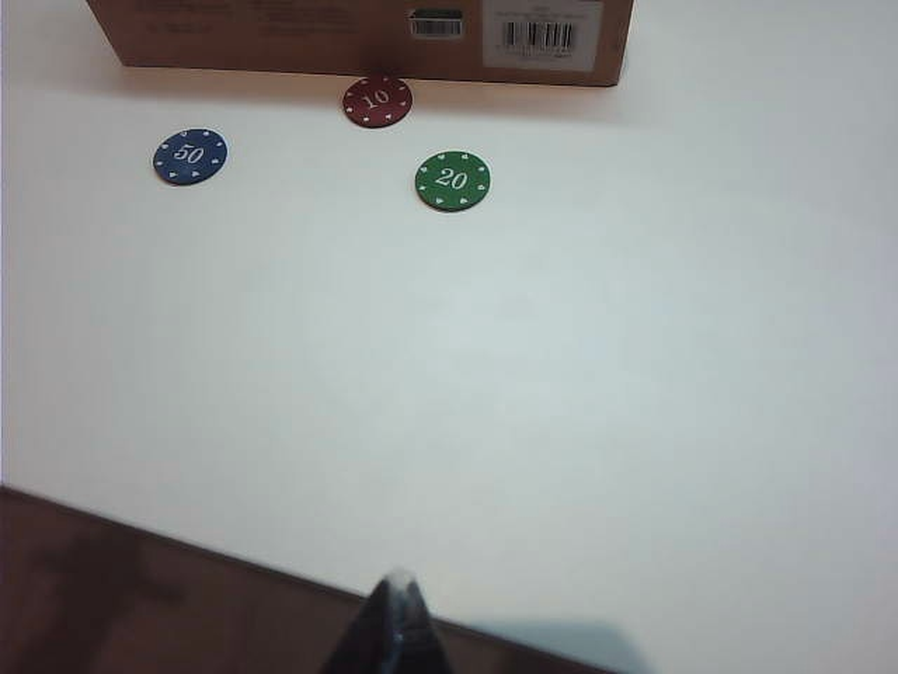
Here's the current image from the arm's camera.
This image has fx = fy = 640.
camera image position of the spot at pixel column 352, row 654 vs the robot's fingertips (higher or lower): Lower.
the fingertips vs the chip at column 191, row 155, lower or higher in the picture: Lower.
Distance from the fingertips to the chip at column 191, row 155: 31.1 cm.
